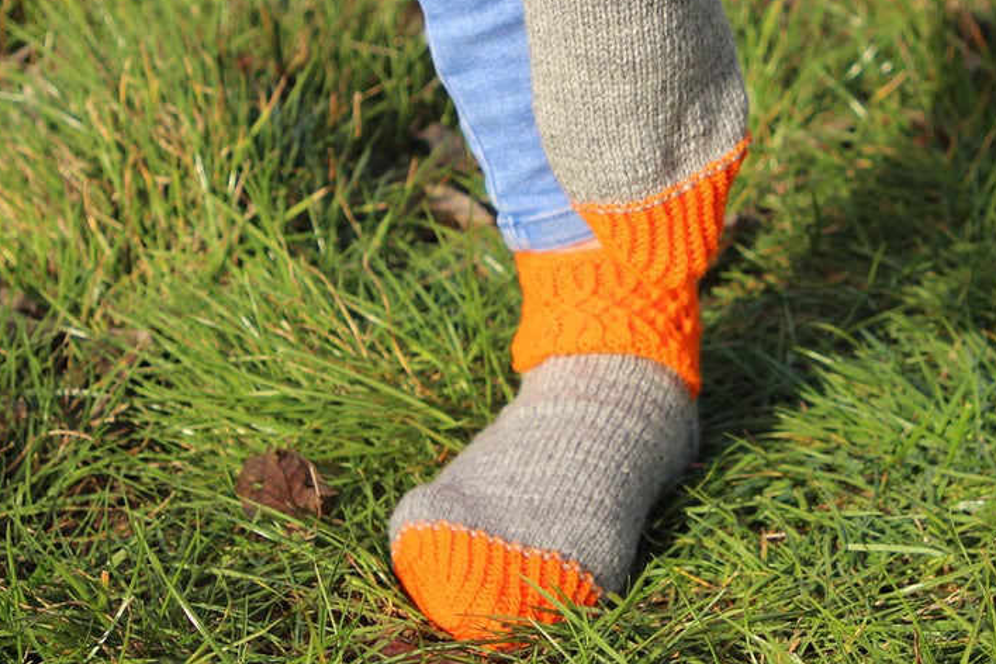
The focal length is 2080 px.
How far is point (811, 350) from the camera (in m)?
1.075
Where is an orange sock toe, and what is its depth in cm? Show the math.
Position in the image: (484, 580)
Endpoints: (394, 562), (598, 601)
Size in pixels = sqrt((598 - 394)**2 + (601 - 562)**2) = 208 px
Actual size ~ 8.9 cm
Depth = focal length * actual size / size in pixels = 2080 * 8.9 / 208 = 89.0 cm
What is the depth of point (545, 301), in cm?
99.2
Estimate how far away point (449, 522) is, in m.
0.899
